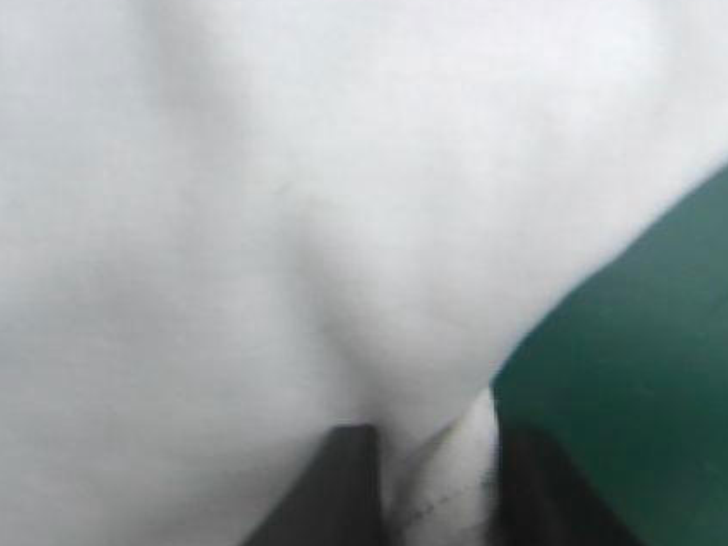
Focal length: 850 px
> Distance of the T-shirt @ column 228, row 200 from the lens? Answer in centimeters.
About 10.4 centimeters
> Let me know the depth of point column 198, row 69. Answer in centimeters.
About 10.3 centimeters
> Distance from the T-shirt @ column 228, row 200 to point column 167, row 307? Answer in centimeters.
About 1.6 centimeters
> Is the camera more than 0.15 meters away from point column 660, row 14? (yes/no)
No
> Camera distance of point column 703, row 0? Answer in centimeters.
About 9.7 centimeters
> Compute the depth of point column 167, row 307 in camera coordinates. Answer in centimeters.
About 10.9 centimeters
